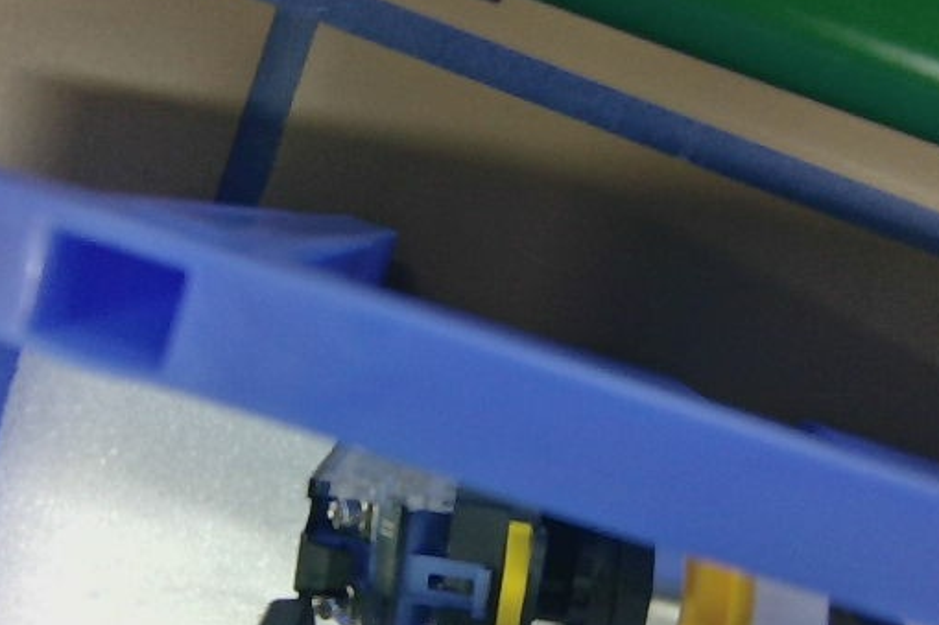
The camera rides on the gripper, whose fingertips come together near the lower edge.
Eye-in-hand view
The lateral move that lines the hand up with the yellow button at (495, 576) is 13 millimetres left.
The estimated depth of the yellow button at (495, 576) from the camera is 146 millimetres.
